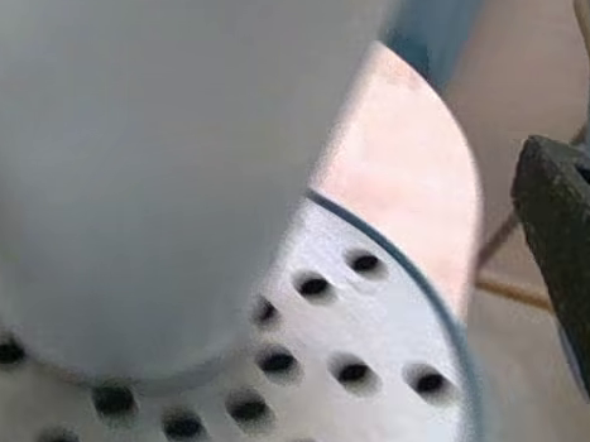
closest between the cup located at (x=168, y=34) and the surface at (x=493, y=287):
cup located at (x=168, y=34)
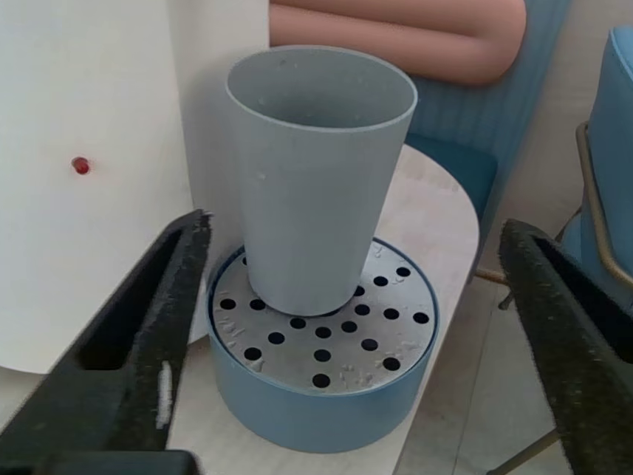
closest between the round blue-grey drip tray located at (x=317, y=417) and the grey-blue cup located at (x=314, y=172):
grey-blue cup
